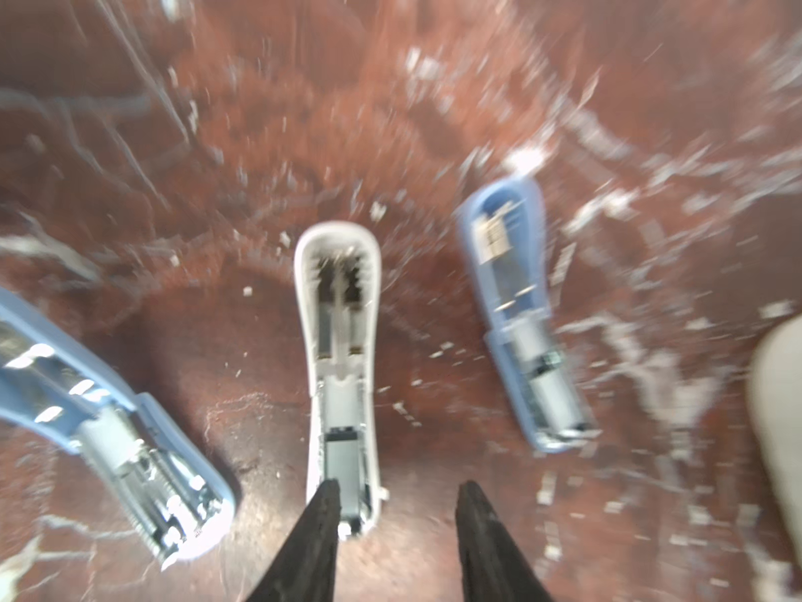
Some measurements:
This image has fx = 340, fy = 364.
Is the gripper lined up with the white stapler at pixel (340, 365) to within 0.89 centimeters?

No

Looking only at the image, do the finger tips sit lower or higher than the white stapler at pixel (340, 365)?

Lower

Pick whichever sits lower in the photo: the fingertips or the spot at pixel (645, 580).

The spot at pixel (645, 580)

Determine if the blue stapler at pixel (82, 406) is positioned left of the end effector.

Yes

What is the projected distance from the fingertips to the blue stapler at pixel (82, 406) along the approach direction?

1.1 inches

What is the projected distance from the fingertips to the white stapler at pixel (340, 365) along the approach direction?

1.7 inches

